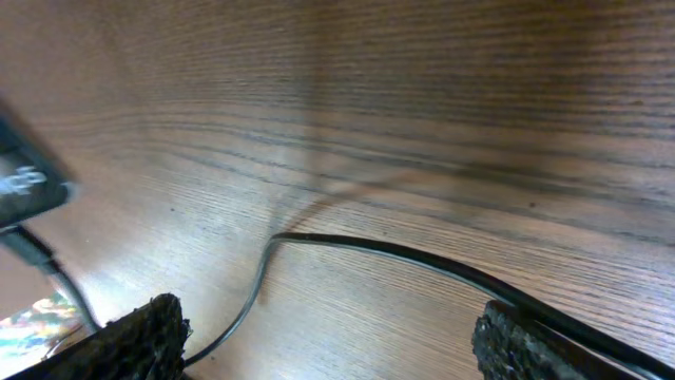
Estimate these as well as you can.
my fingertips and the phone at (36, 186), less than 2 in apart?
no
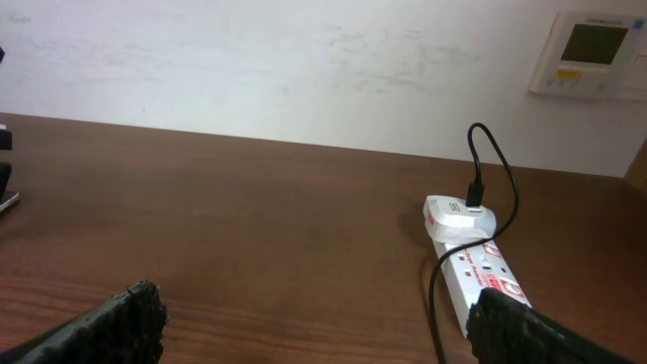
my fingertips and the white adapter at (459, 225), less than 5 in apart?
no
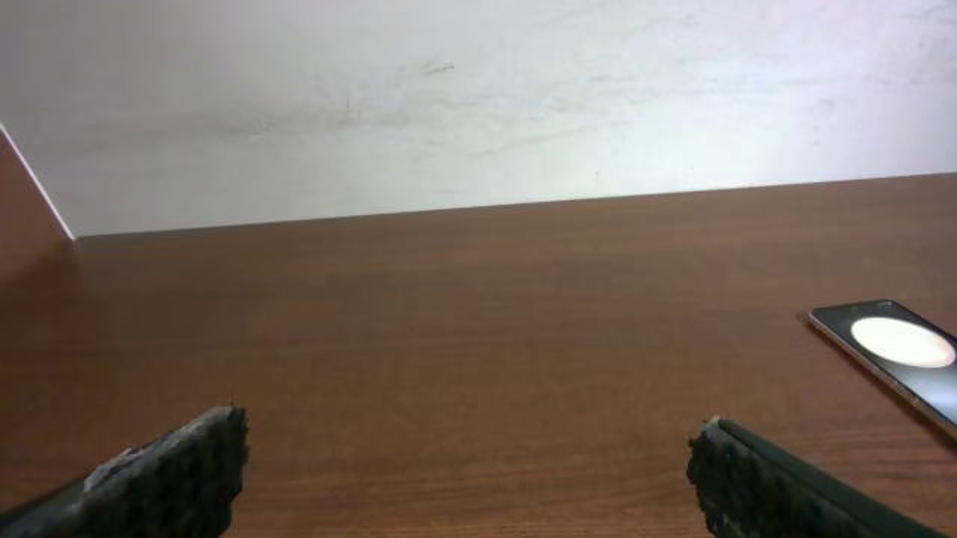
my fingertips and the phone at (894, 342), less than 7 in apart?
no
